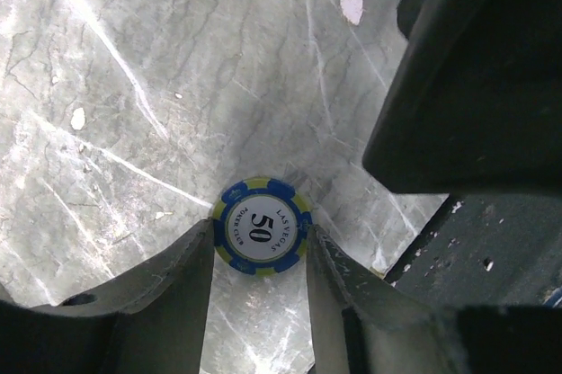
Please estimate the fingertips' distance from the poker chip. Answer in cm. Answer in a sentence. The gap is 0.6 cm.
